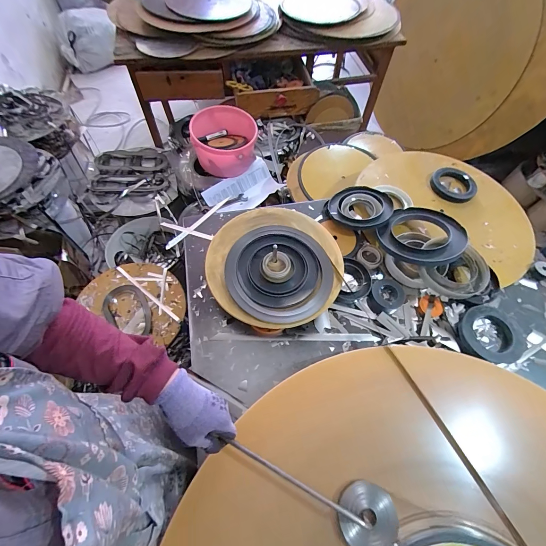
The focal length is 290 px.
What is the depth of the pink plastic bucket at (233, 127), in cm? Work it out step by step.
Edges: (223, 105), (223, 178)
Actual size ≈ 25.4 cm
Size in the image = 178 - 105 = 73 px
Depth = focal length · actual size / size in the image = 290 · 25.4 / 73 = 100.9 cm
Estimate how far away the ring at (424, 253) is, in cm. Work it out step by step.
Edges: (377, 228), (464, 252)
Actual size ≈ 20.8 cm
Size in the image = √((464 - 377)² + (252 - 228)²) = 90 px
Depth = focal length · actual size / size in the image = 290 · 20.8 / 90 = 67.0 cm
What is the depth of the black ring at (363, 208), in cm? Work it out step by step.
Edges: (325, 208), (393, 208)
Actual size ≈ 17.3 cm
Size in the image = 393 - 325 = 68 px
Depth = focal length · actual size / size in the image = 290 · 17.3 / 68 = 73.8 cm
